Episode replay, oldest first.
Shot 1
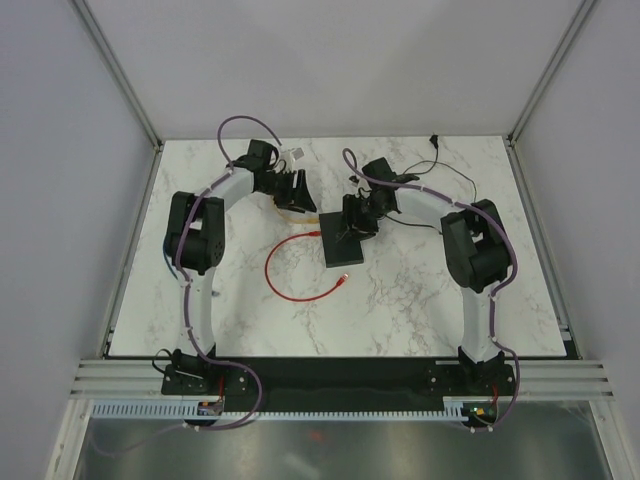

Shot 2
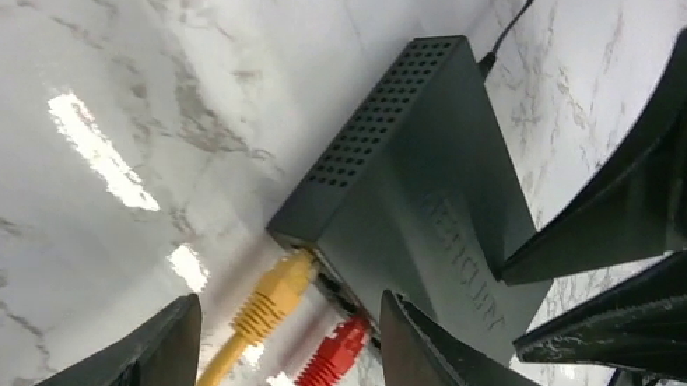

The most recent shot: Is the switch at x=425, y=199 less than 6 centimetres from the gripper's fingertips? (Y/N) N
